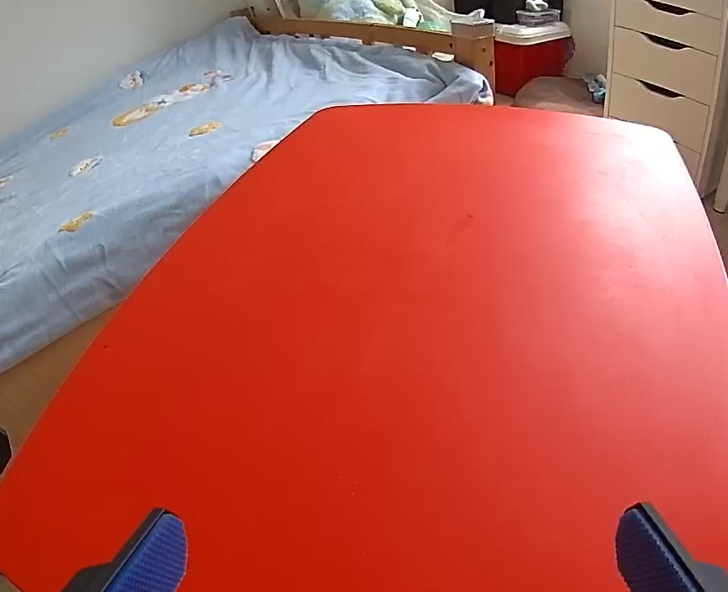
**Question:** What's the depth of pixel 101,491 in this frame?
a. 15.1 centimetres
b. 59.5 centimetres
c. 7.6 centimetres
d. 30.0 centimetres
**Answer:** d

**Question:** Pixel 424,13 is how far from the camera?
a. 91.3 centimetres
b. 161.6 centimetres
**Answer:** b

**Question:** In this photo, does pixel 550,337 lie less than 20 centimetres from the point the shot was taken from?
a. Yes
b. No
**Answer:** b

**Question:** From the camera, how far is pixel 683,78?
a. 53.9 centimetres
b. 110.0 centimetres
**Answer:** b

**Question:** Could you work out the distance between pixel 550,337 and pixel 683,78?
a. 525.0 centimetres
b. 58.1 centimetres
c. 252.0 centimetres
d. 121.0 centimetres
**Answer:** d

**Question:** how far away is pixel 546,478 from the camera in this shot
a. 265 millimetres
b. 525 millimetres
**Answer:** a

